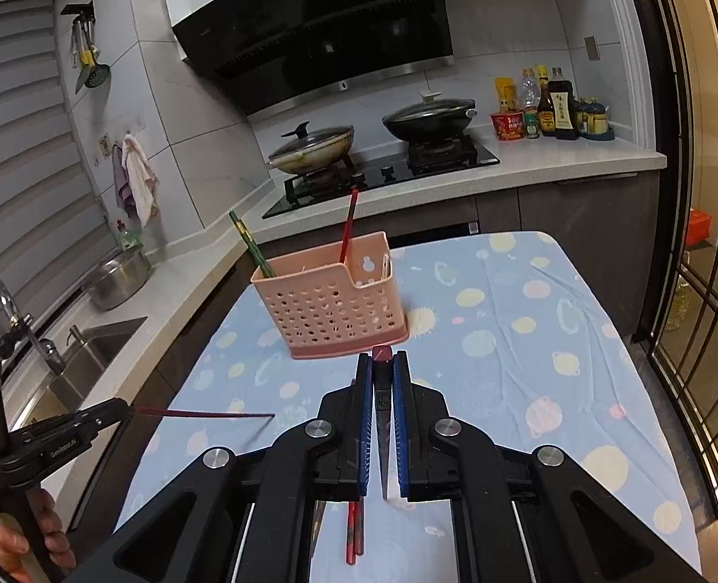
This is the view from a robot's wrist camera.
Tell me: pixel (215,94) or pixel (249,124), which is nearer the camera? pixel (215,94)
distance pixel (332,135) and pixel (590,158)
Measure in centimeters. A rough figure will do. 81
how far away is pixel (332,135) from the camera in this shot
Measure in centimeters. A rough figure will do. 101
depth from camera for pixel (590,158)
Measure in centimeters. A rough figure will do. 70
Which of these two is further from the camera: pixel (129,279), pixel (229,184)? pixel (229,184)
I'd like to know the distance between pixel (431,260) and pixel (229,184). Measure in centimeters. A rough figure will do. 89
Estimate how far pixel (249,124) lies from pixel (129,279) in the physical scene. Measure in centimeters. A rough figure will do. 86
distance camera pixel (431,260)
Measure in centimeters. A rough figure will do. 61
